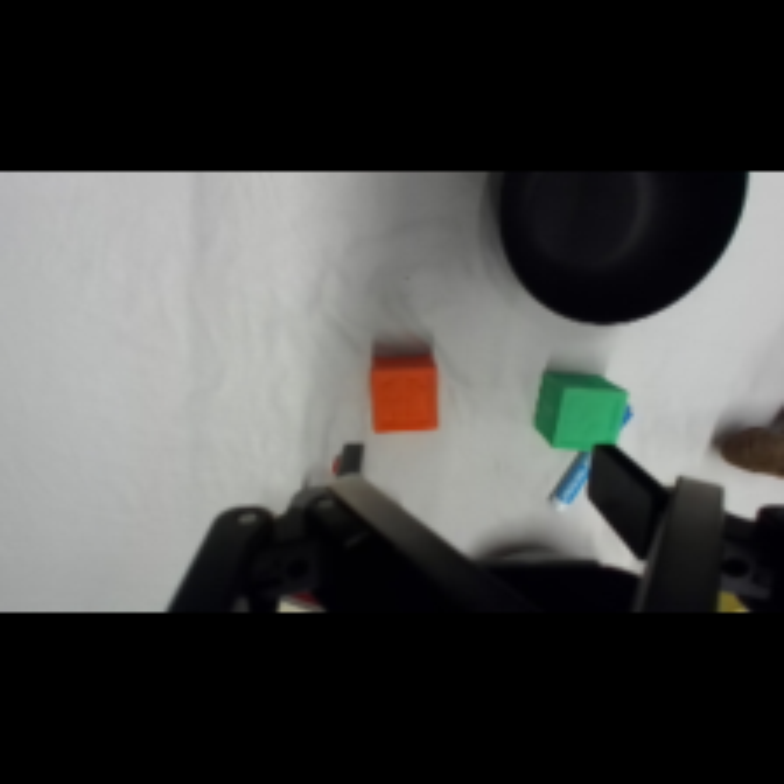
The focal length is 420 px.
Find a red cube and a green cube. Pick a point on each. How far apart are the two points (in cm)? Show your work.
Red cube: pixel (404, 390), depth: about 35.5 cm
Green cube: pixel (579, 407), depth: about 36.1 cm
Offset across the image: about 15.0 cm
Depth offset = 36.1 - 35.5 = 0.6 cm
Distance = sqrt(offset across the image^2 + depth offset^2) = sqrt(15.0^2 + 0.6^2) = 15.0 cm
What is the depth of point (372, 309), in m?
0.381
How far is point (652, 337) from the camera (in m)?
0.393
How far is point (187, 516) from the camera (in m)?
0.443
